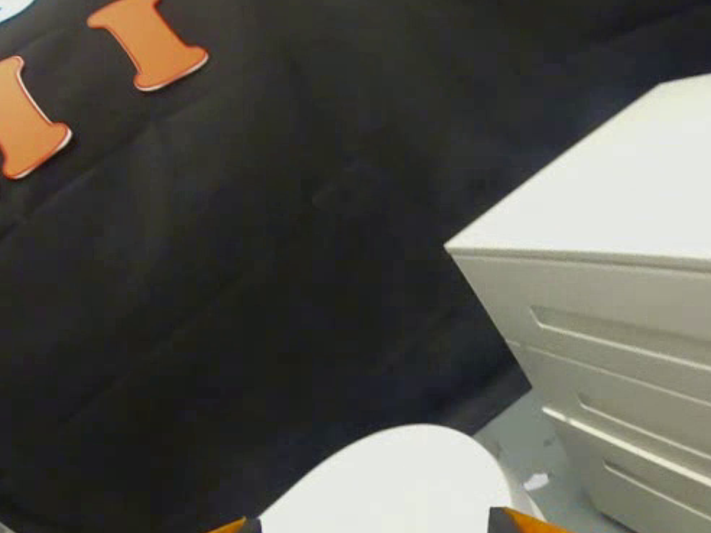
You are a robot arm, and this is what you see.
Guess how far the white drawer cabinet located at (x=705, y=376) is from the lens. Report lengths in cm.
About 24.5 centimetres
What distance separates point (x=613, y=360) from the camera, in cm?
About 33.4 centimetres
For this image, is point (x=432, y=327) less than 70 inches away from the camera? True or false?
True
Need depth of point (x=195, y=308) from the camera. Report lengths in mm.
About 893 millimetres
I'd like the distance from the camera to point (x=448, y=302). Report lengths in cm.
About 107.3 centimetres
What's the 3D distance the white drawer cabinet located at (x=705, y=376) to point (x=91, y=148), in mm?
About 998 millimetres
